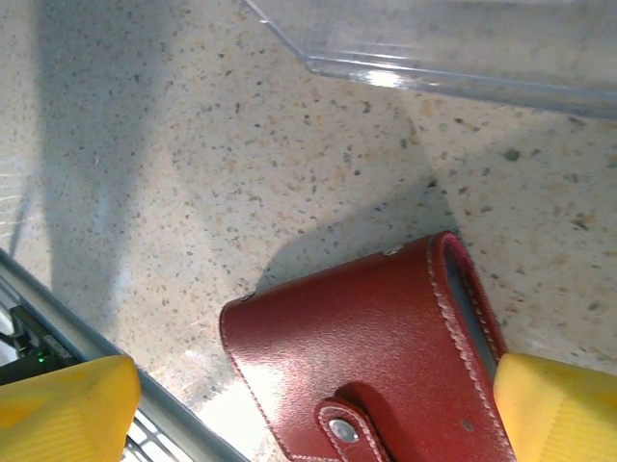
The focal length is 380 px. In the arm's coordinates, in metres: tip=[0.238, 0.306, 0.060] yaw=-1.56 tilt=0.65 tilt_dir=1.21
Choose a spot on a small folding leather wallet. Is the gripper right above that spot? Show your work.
Small folding leather wallet: at (364, 358)
Going straight down, the gripper lands at: (366, 331)
Error right in the picture ≈ -0.001 m
Error up in the picture ≈ -0.009 m
Picture right, in the arm's axes = (cos(yaw), sin(yaw)) = (cos(-1.56), sin(-1.56)) = (0.011, -1.000)
Picture up, in the arm's axes = (-sin(yaw), cos(yaw)) = (1.000, 0.011)
Move = error right × picture right + error up × picture up = -0.001 × (0.011, -1.000) + (-0.009) × (1.000, 0.011) = (-0.009, 0.001) m
Target = tip + move = (0.238, 0.306) + (-0.009, 0.001) = (0.229, 0.307) m
Length of the move = √((-0.009)² + 0.001²) = 0.009 m
Lined up (within 0.02 m)? 0.009 < 0.02, so yes
